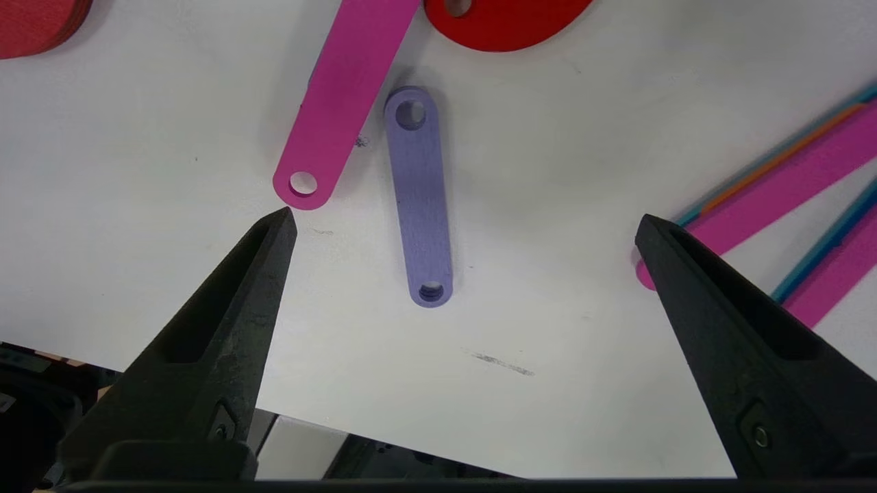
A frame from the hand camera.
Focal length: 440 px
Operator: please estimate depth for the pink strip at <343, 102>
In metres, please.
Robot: 0.137 m.
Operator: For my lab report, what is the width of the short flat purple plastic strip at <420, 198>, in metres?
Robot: 0.018 m.
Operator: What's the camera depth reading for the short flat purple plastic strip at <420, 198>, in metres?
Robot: 0.161 m.
